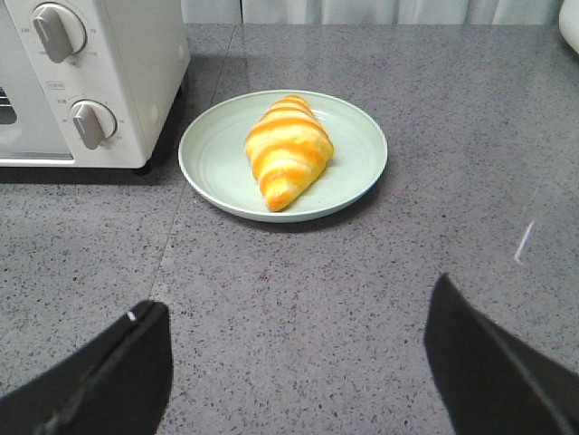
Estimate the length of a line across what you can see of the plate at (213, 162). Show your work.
Real span ≈ 19.2 cm
Endpoints: (178, 156), (386, 156)
Apparent span = 386 − 178 = 208 px
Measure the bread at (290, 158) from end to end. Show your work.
Real span ≈ 8.1 cm
Endpoints: (263, 116), (308, 186)
Apparent span = √((308 − 263)² + (186 − 116)²) = 83 px
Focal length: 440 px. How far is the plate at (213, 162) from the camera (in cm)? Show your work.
Depth = focal length × real span ÷ apparent span = 440 × 19.2 ÷ 208 = 40.6 cm
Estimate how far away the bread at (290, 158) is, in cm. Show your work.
Depth = focal length × real span ÷ apparent span = 440 × 8.1 ÷ 83 = 42.9 cm
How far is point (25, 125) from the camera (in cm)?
37.4
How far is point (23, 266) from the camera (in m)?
0.356
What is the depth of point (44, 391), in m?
0.074
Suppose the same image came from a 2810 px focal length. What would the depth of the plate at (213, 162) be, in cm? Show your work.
Depth = focal length × real span ÷ apparent span = 2810 × 19.2 ÷ 208 = 259.4 cm
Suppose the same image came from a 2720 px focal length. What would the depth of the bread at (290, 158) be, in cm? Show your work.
Depth = focal length × real span ÷ apparent span = 2720 × 8.1 ÷ 83 = 265.4 cm
